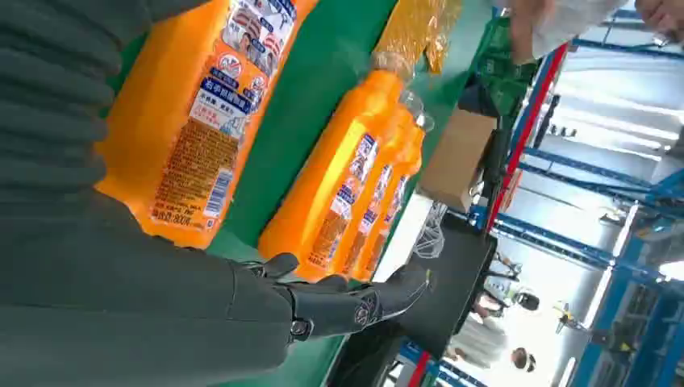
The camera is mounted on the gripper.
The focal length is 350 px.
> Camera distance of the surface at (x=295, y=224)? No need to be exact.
42 cm
